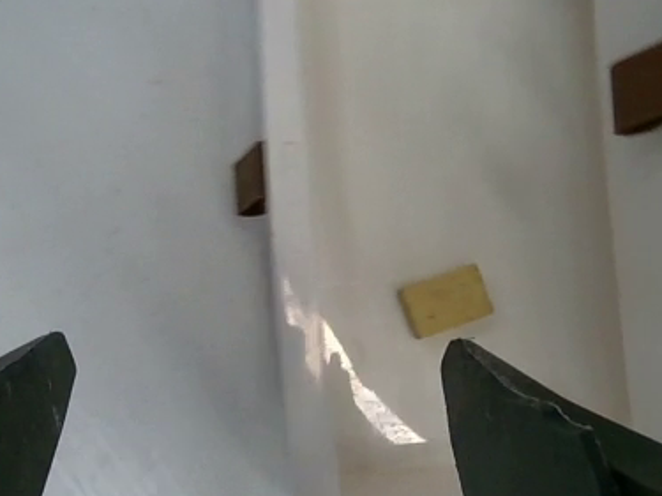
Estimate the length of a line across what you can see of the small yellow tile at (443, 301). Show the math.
Physical span ~ 3.5 cm
Opposite edges: (405, 315), (487, 286)
Apparent span = sqrt((487 - 405)**2 + (315 - 286)**2) = 87 px
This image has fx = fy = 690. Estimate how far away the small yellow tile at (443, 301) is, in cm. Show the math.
Depth = focal length * physical span / apparent span = 690 * 3.5 / 87 = 27.8 cm
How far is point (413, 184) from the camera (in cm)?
30.3
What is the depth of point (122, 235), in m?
0.30
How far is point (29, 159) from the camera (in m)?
0.30
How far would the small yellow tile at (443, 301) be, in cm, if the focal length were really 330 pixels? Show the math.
Depth = focal length * physical span / apparent span = 330 * 3.5 / 87 = 13.3 cm
